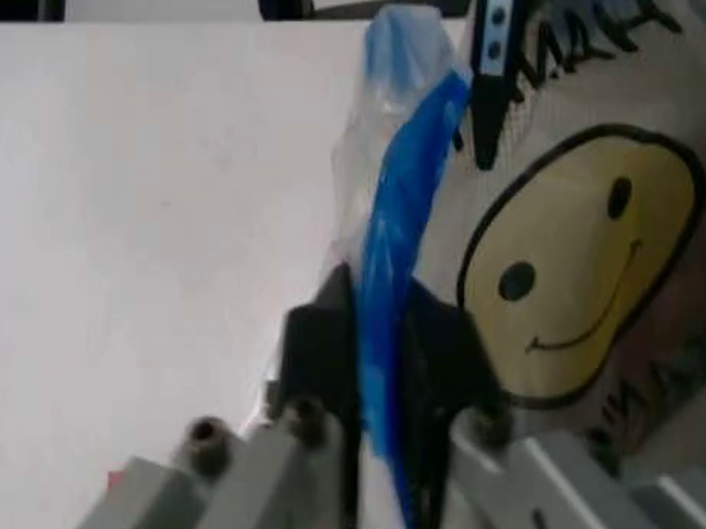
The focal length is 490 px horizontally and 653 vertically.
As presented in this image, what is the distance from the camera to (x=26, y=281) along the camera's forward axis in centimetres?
53.9

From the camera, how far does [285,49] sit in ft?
2.229

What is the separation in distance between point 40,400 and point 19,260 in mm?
140

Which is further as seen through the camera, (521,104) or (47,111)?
(47,111)

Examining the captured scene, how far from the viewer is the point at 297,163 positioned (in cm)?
60.4

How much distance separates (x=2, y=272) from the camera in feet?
1.781

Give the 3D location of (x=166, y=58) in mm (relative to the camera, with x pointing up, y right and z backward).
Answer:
(210, -255, -673)

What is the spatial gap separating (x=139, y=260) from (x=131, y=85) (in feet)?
0.685

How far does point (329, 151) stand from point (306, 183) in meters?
0.045

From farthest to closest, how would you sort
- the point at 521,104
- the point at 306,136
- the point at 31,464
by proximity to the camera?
the point at 306,136
the point at 31,464
the point at 521,104

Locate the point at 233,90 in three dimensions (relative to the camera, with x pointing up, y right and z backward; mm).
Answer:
(170, -157, -651)

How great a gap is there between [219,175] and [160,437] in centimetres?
24.4

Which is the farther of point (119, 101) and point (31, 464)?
point (119, 101)

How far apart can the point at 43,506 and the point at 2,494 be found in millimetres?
44

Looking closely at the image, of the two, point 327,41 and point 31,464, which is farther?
point 327,41

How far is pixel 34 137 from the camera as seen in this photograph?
2.024 feet

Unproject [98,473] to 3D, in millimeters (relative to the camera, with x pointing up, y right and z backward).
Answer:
(-152, -248, -459)

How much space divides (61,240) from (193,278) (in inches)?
6.59

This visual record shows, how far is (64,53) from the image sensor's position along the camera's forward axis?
2.211 ft

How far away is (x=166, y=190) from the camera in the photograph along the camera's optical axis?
0.588 m

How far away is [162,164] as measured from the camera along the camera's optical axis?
0.602 m

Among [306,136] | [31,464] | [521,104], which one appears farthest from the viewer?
[306,136]

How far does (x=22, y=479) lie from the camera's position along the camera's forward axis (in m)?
0.456
